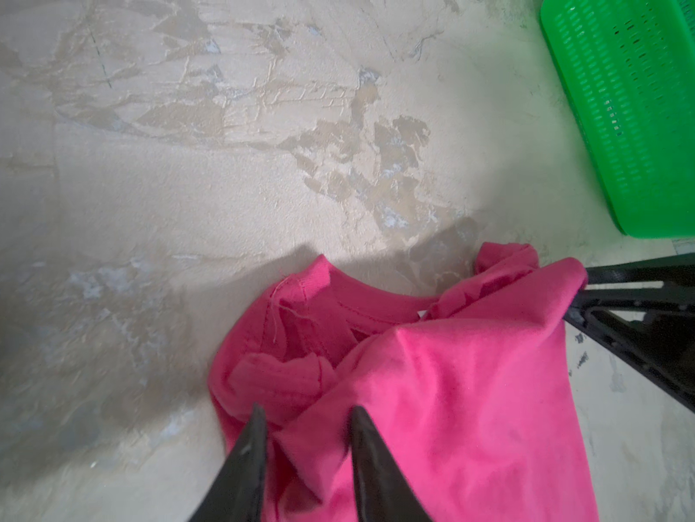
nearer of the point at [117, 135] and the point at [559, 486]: the point at [117, 135]
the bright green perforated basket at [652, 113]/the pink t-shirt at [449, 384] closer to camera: the pink t-shirt
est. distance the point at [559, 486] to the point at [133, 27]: 0.363 m
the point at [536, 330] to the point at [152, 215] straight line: 0.197 m
